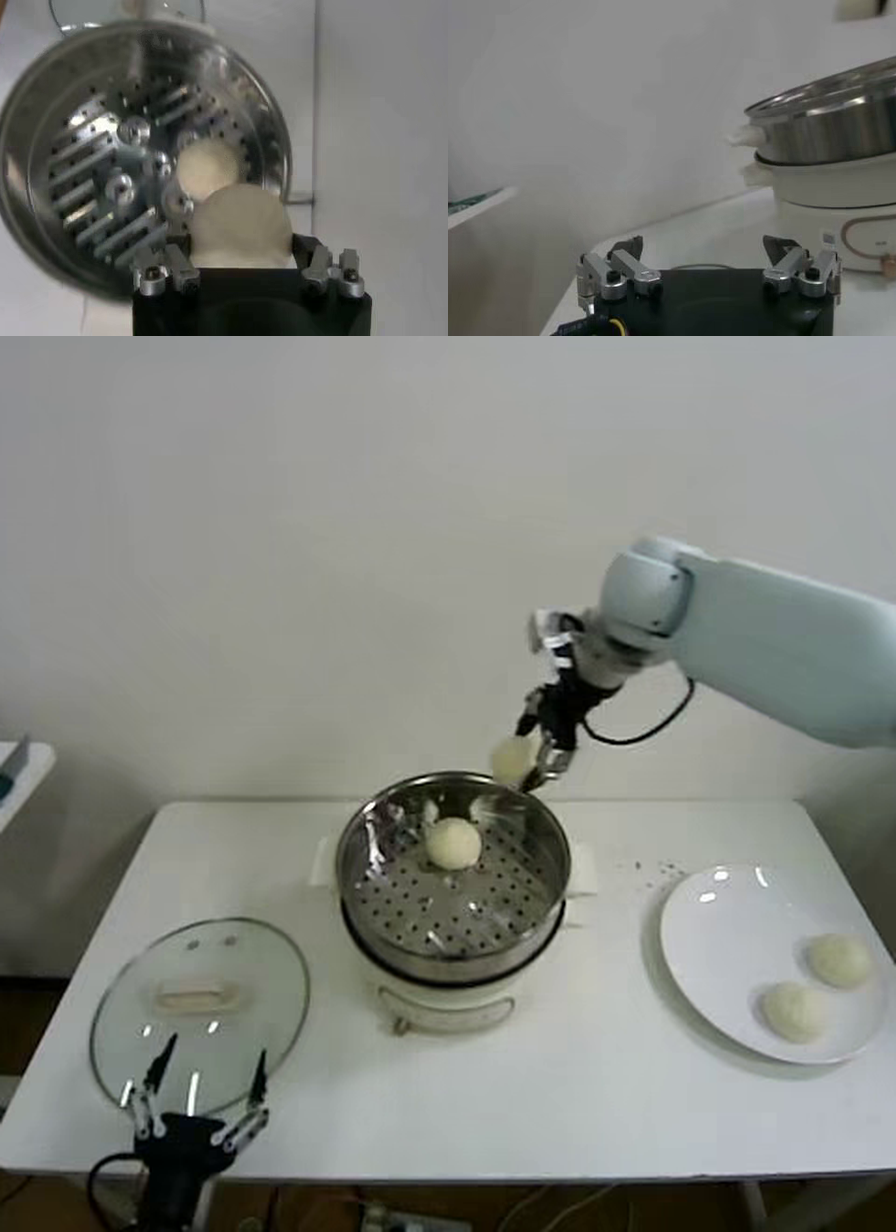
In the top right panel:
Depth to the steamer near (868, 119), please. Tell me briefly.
I'd say 0.281 metres.
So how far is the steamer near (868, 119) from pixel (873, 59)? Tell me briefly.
Straight line: 0.518 metres.
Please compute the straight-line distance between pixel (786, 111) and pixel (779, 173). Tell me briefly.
That's roughly 0.083 metres.
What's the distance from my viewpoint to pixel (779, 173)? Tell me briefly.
Looks like 0.379 metres.
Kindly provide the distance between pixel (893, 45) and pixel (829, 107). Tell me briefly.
Somewhere around 0.549 metres.
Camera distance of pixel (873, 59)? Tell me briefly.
0.668 metres or so.
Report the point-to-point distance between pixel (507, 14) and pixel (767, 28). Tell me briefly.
Approximately 0.582 metres.
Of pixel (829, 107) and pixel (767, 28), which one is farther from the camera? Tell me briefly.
Pixel (767, 28) is deeper.
